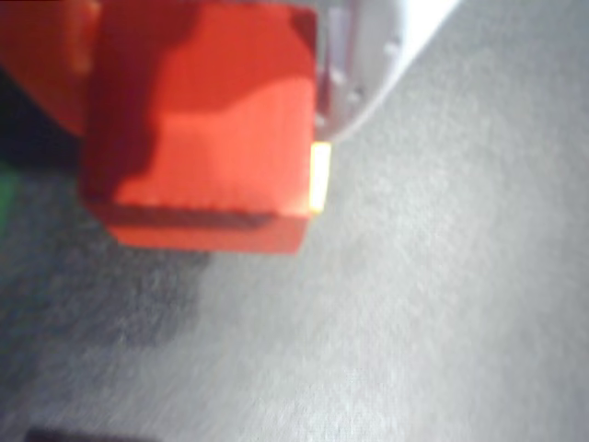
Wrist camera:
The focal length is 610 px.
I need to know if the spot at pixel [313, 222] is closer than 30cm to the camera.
yes
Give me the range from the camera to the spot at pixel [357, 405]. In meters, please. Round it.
0.16m
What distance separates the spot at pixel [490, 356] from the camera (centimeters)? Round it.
17cm
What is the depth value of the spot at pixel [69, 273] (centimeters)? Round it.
16cm
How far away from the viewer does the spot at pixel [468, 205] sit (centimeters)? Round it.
17cm
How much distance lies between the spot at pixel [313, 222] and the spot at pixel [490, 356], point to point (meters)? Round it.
0.06m
